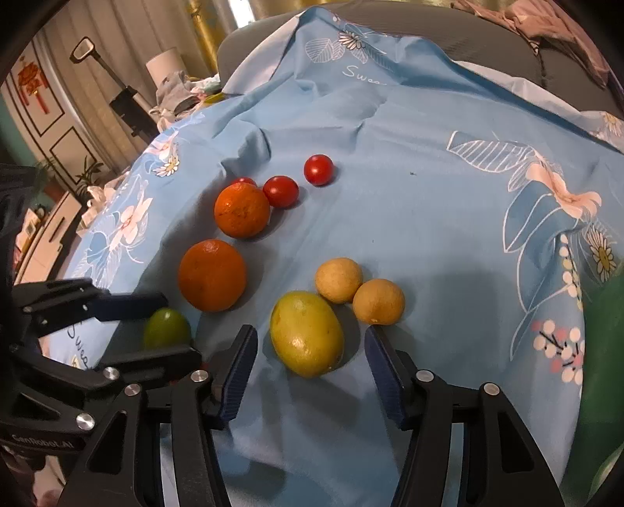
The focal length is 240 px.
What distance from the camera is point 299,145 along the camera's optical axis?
218 mm

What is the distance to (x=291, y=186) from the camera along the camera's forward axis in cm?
18.0

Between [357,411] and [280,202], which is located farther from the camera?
[280,202]

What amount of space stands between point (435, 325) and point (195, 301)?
0.457 ft

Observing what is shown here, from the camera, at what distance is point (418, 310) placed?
0.125 metres

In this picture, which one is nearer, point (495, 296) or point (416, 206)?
point (495, 296)

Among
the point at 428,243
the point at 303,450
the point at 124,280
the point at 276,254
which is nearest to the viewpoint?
the point at 303,450

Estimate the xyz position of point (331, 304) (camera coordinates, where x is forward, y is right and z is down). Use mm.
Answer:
(138, 12, 21)

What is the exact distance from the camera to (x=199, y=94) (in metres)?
0.493

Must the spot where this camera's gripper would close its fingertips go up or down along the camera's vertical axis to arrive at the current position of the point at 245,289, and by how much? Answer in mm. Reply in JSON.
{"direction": "up", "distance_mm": 21}

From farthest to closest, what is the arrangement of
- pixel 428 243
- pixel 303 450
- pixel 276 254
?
1. pixel 276 254
2. pixel 428 243
3. pixel 303 450

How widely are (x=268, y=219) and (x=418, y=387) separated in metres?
0.148

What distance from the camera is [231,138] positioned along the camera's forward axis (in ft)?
0.772

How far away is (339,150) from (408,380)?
0.200 metres

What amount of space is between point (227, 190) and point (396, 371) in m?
0.155

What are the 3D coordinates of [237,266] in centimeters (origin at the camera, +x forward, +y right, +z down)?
(13.9, -4.4, -0.1)

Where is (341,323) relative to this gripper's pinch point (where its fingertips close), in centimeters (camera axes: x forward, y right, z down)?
(0.3, 1.6, -0.5)

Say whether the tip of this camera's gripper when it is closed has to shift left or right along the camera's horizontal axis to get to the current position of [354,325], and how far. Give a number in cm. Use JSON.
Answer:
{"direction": "right", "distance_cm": 2.3}

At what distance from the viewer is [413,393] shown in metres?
0.067

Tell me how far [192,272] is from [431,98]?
393 mm

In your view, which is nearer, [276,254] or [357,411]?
[357,411]

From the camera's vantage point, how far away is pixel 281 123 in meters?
0.223

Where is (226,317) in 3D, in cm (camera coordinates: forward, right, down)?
(14.9, -5.5, 3.3)

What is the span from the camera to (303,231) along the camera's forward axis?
175 millimetres

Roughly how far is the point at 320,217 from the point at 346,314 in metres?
0.079

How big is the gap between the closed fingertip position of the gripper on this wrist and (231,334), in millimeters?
53

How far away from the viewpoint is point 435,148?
0.171 metres
